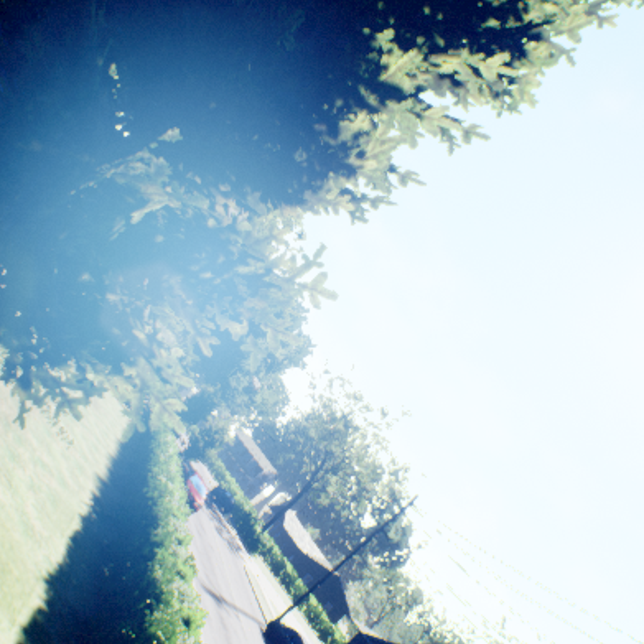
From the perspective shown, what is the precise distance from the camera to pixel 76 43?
24.1 ft

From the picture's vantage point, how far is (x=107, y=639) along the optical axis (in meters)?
8.42

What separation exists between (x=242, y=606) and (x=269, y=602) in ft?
44.4

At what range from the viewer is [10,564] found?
8.40 meters

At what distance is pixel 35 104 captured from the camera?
27.8 feet

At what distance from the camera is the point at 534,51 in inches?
538

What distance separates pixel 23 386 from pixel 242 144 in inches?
268

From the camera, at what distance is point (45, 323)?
8979 millimetres

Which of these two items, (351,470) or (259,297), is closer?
(259,297)

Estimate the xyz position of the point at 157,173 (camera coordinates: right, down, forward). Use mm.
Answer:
(-2645, -2363, 8196)

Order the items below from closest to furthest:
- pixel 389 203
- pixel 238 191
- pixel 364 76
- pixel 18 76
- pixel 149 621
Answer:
pixel 18 76
pixel 149 621
pixel 364 76
pixel 238 191
pixel 389 203

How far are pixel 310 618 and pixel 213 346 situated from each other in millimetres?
38297

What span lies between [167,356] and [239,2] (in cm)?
720

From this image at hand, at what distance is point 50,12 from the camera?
6872mm

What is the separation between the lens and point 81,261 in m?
11.9

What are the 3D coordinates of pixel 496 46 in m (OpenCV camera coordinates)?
(4.55, -7.27, 14.17)

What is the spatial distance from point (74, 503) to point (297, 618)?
48884 millimetres

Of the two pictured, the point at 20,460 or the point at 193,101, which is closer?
the point at 193,101

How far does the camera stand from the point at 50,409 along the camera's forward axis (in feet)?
54.7

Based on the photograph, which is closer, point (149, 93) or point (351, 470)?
point (149, 93)

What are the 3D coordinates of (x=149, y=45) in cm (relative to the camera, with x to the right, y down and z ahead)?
(-340, -540, 1000)

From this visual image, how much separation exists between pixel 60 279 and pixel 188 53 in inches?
224

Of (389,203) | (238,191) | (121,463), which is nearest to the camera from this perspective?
(238,191)
